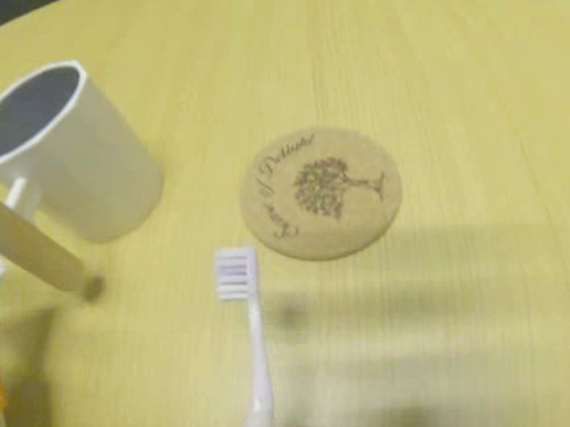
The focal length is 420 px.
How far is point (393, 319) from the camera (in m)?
0.198
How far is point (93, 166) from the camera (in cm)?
19.9
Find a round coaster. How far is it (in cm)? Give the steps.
Location: (321, 185)
Opposite edges: (240, 193), (401, 193)
Span in pixels = 401 - 240 = 161 px
Actual span: about 9.3 cm
Distance = focal length * actual span / span in pixels = 420 * 9.3 / 161 = 24.3 cm
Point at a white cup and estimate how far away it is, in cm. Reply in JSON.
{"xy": [57, 145], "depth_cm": 17.4}
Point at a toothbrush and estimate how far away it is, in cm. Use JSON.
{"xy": [232, 261], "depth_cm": 16.3}
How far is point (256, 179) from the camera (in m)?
0.247
